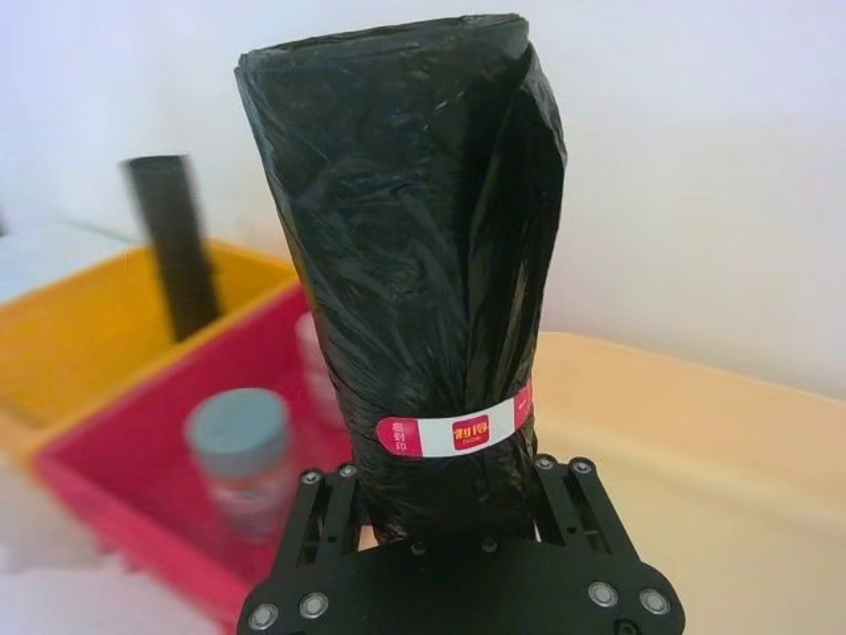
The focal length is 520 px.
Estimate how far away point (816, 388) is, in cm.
33.4
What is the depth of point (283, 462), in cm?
28.2
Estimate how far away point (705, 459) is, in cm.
34.2
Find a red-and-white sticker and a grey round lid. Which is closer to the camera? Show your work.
Red-and-white sticker: at (468, 433), depth ≈ 10.6 cm
Grey round lid: at (239, 430), depth ≈ 26.7 cm
Comparison: 10.6 < 26.7
Closer: red-and-white sticker
